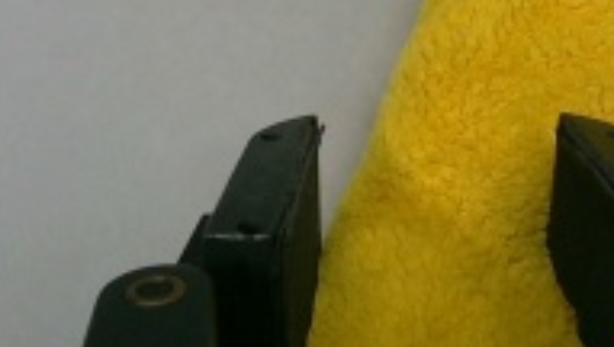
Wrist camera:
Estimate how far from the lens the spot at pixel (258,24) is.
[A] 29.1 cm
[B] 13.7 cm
[B] 13.7 cm
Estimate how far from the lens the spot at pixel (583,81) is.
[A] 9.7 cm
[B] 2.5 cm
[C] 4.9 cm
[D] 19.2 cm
[A] 9.7 cm
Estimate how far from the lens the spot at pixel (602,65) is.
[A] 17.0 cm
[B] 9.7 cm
[B] 9.7 cm
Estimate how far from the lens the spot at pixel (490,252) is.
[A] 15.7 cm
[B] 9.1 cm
[B] 9.1 cm
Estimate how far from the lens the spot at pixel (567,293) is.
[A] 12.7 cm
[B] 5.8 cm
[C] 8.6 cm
[C] 8.6 cm
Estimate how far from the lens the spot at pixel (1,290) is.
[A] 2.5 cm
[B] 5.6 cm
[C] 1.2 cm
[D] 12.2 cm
[D] 12.2 cm
